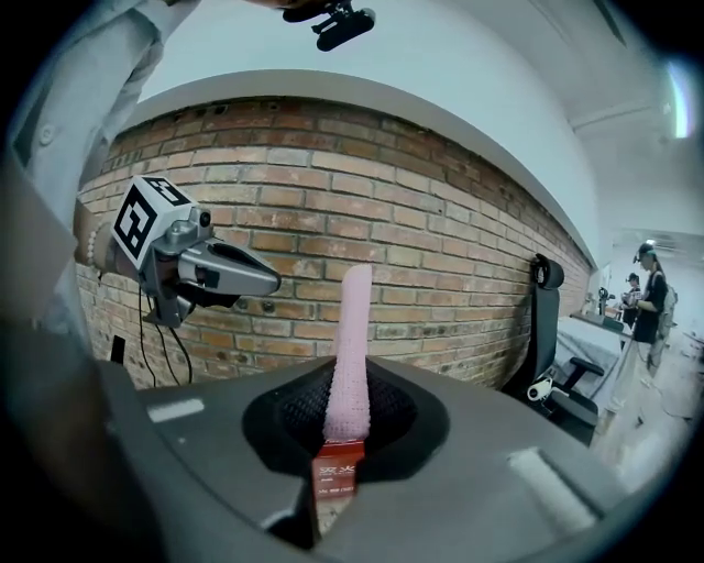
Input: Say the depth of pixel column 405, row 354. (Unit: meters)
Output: 0.532m.
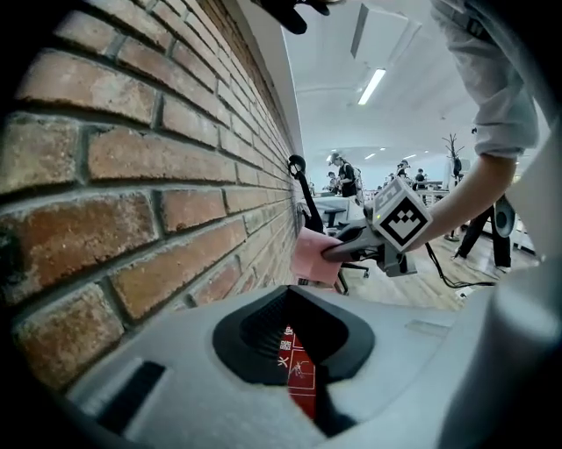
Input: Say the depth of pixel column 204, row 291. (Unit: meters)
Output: 0.149m.
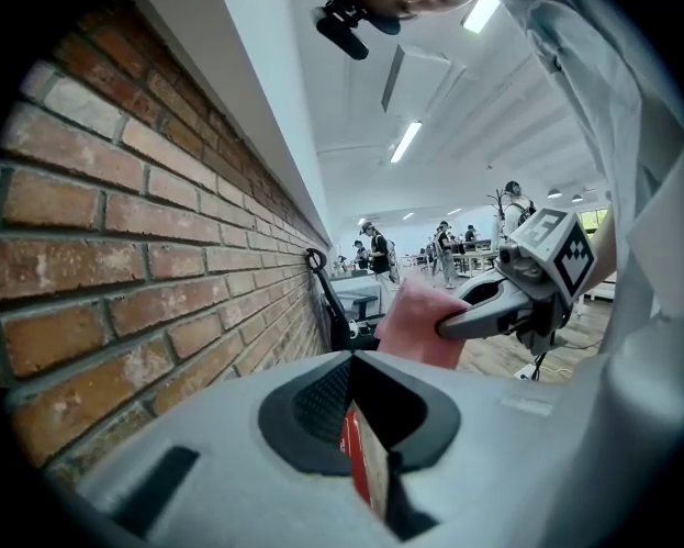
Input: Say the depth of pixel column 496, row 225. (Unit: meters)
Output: 1.885m.
